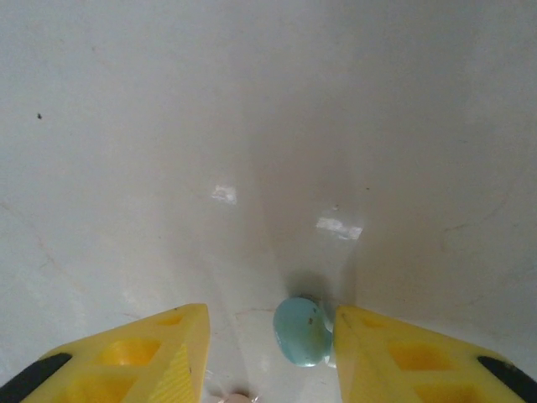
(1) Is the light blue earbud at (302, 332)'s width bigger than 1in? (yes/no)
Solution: No.
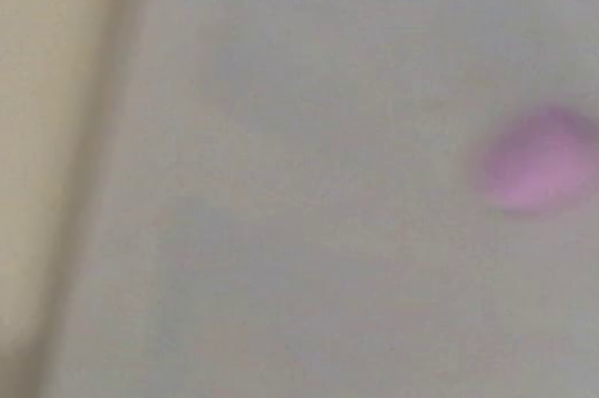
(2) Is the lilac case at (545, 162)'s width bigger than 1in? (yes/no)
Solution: Yes.
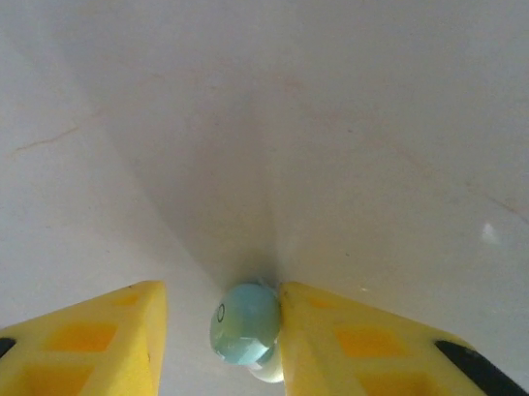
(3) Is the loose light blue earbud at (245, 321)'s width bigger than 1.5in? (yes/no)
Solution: No.
